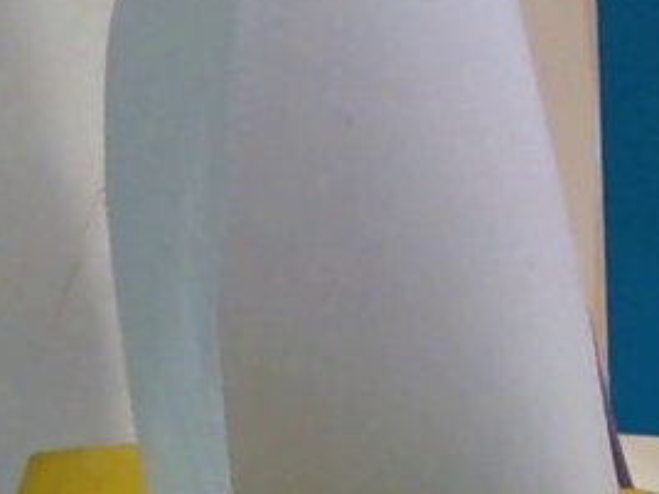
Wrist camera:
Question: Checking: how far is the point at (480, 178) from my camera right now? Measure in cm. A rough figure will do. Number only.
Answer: 7

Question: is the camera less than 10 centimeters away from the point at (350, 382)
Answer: yes

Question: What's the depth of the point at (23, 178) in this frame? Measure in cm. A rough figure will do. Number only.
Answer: 38

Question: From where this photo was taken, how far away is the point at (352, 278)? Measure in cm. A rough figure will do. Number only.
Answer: 7

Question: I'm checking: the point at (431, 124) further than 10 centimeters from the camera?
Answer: no

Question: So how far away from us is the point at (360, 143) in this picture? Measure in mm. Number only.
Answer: 70

